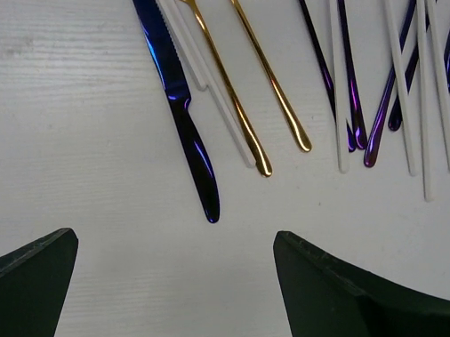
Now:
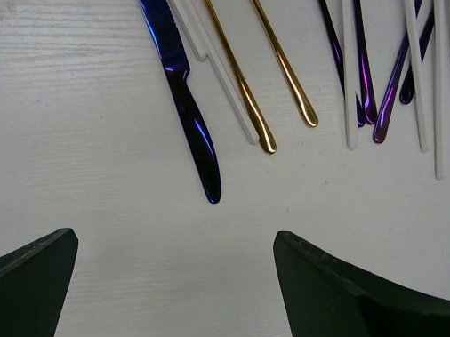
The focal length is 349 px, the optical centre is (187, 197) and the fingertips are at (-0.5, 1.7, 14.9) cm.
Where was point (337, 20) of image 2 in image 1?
[327, 53]
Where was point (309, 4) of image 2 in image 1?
[301, 38]
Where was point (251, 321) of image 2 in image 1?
out of view
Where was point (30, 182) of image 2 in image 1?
[40, 201]
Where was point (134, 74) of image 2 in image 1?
[140, 102]
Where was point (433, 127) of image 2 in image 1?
[421, 152]
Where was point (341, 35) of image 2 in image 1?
[332, 66]
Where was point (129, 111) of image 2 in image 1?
[134, 136]
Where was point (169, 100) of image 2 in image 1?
[172, 126]
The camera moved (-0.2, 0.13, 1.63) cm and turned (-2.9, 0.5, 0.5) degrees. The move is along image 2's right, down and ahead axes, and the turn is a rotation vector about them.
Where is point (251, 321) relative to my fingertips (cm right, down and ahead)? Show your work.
Same point in image 1: out of view, so can't triangulate
Depth ≈ 29.6 cm
Right of the camera = (x - centre x) · depth / focal length = (251 - 187) · 29.6 / 349 = 5.4 cm
Down from the camera = (y - centre y) · depth / focal length = (321 - 197) · 29.6 / 349 = 10.5 cm
Offset = (right, down, depth) - fingertips = (5.4, 10.5, 29.6) - (-0.5, 1.7, 14.9) = (5.9, 8.8, 14.7) cm
Between the fingers? no
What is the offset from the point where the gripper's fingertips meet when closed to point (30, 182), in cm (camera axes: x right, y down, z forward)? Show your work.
Same point in image 1: (40, 201)
Lens distortion: small
With the camera's turn undone = (40, 201) rotated by (2.9, -0.5, -0.5) degrees = (36, 185)
Shift in x = 36 - 30 = 6 px, too small to triangulate
Depth ≈ 25.1 cm
Right of the camera = (x - centre x) · depth / focal length = (30 - 187) · 25.1 / 349 = -11.3 cm
Down from the camera = (y - centre y) · depth / focal length = (182 - 197) · 25.1 / 349 = -1.1 cm
Offset = (right, down, depth) - fingertips = (-11.3, -1.1, 25.1) - (-0.5, 1.7, 14.9) = (-10.8, -2.8, 10.2) cm
Between the fingers? no
